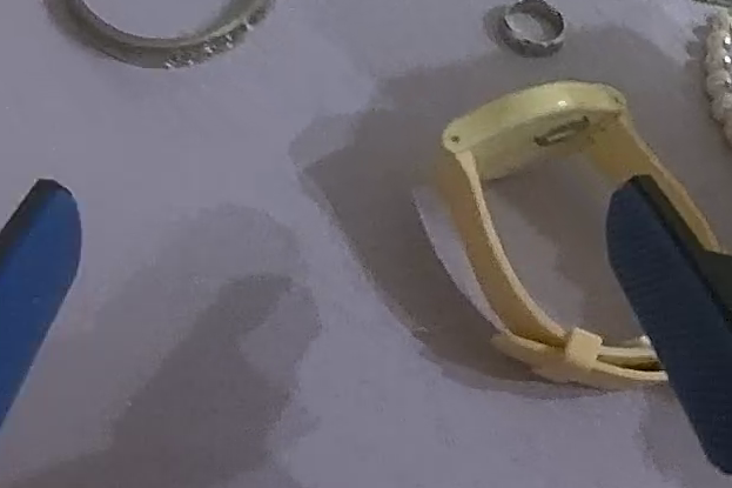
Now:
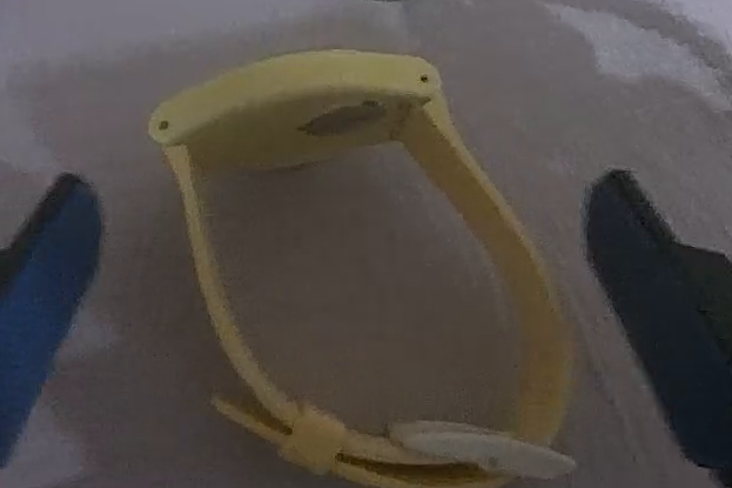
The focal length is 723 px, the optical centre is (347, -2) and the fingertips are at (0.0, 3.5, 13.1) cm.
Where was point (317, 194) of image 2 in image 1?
[531, 190]
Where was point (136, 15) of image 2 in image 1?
[355, 71]
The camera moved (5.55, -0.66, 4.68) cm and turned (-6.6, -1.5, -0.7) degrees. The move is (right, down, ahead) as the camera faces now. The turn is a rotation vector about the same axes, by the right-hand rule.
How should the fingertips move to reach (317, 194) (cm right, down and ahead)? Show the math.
In image 1: (531, 190)
Lens distortion: small
Without the rotation = (531, 190) rotated by (6.6, 1.5, 0.7) degrees = (545, 106)
Parallax in x = 545 − 317 = 228 px
Pixels from centre = 545 − 347 = 198 px
Depth = (focal length × move right − pixels from centre × move ahead) / parallax = (723 × 5.55 − 198 × 4.68) / 228 = (4012.65 − 926.64) / 228 = 3086.01 / 228 = 13.5 cm
Right of the camera = (x − centre x) × depth / focal length = (317 − 347) × 13.5 / 723 = -0.6 cm
Down from the camera = (y − centre y) × depth / focal length = (194 − (-2)) × 13.5 / 723 = 3.7 cm
From the fingertips = (right, down, depth) − fingertips = (-0.6, 3.7, 13.5) − (0.0, 3.5, 13.1) = (-0.6, 0.2, 0.4) cm
Between the fingers? yes
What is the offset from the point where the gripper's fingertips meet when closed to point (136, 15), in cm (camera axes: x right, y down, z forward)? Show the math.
In image 1: (355, 71)
Lens distortion: small
Without the rotation = (355, 71) rotated by (6.6, 1.5, 0.7) degrees = (373, -12)
Parallax in x = 373 − 136 = 237 px
Pixels from centre = 373 − 347 = 26 px
Depth = (focal length × move right − pixels from centre × move ahead) / parallax = (723 × 5.55 − 26 × 4.68) / 237 = (4012.65 − 121.68) / 237 = 3890.97 / 237 = 16.4 cm
Right of the camera = (x − centre x) × depth / focal length = (136 − 347) × 16.4 / 723 = -4.8 cm
Down from the camera = (y − centre y) × depth / focal length = (15 − (-2)) × 16.4 / 723 = 0.4 cm
From the fingertips = (right, down, depth) − fingertips = (-4.8, 0.4, 16.4) − (0.0, 3.5, 13.1) = (-4.8, -3.1, 3.3) cm
Between the fingers? no
